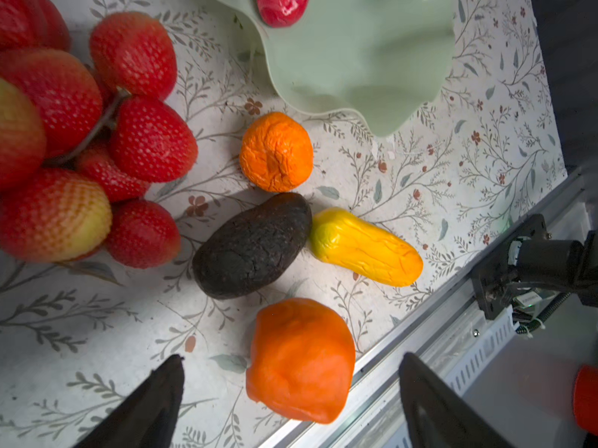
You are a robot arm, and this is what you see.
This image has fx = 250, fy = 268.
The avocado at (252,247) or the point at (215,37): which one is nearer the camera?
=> avocado at (252,247)
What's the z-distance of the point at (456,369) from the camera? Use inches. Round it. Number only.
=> 12
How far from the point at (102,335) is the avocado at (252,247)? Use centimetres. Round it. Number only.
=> 11
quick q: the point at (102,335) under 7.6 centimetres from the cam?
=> No.
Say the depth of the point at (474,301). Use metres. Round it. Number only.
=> 0.33
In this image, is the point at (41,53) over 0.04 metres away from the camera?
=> Yes.
